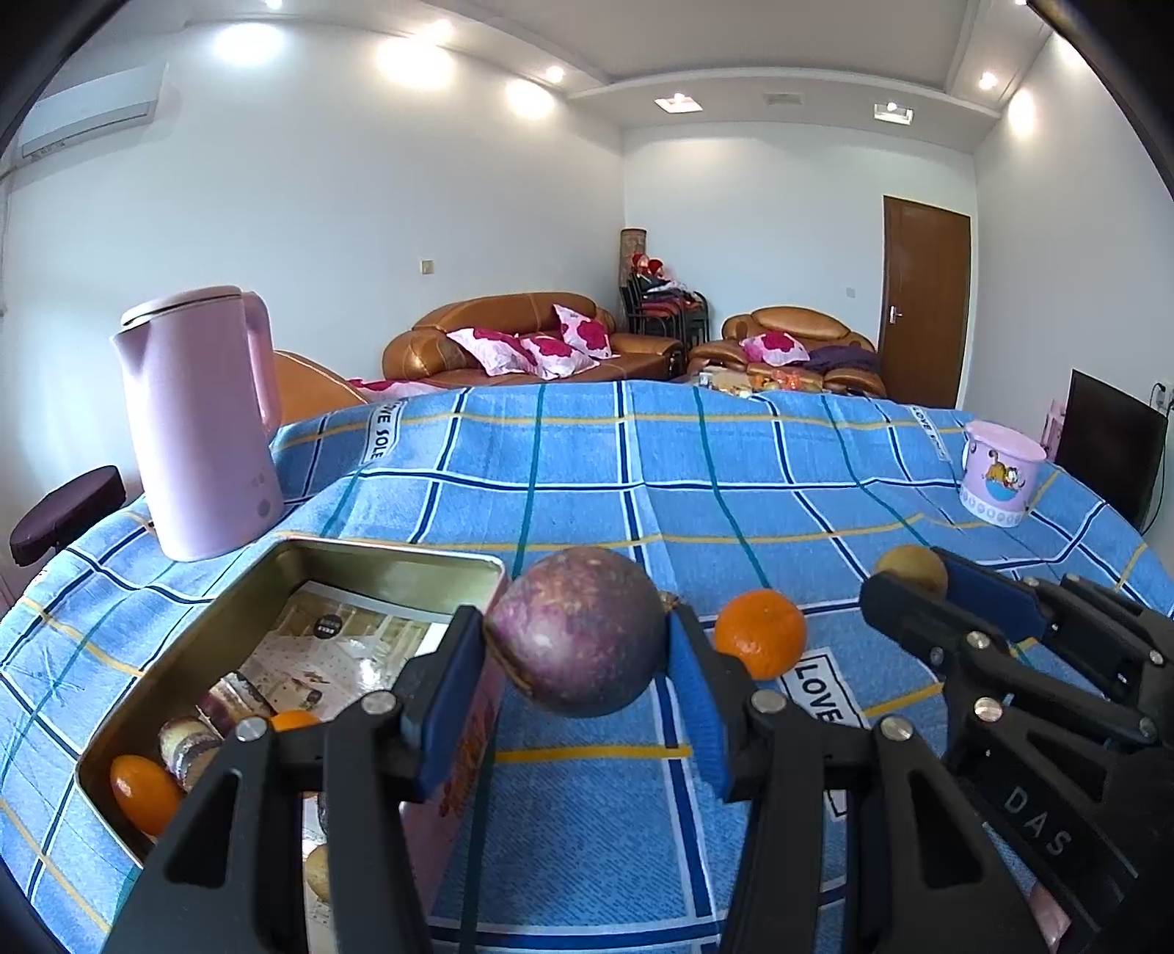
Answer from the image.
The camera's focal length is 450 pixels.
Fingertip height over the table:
7.5 centimetres
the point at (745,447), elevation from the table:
2.0 centimetres
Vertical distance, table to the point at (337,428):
4.0 centimetres
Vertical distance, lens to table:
16.8 centimetres
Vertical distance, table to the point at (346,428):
4.0 centimetres
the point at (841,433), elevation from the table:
3.2 centimetres
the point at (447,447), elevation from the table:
3.0 centimetres
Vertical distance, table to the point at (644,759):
0.0 centimetres
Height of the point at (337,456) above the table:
2.0 centimetres
